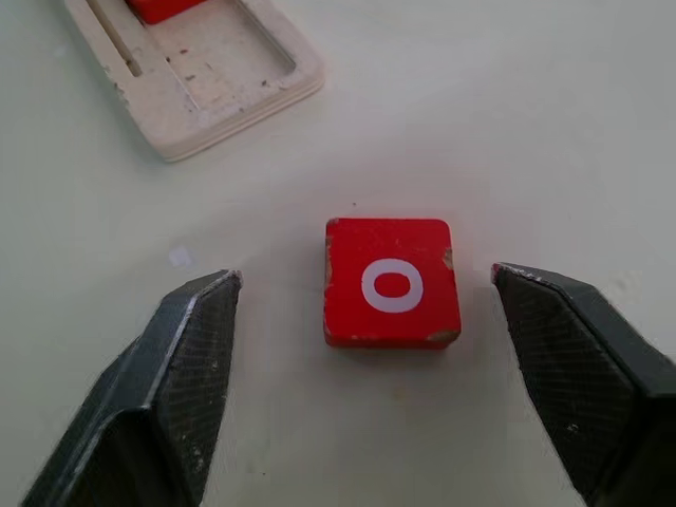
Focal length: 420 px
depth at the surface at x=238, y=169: 124 mm
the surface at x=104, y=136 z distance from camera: 130 mm
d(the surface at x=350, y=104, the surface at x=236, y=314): 75 mm
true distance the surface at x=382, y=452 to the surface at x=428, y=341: 26 mm
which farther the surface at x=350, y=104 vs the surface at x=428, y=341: the surface at x=350, y=104
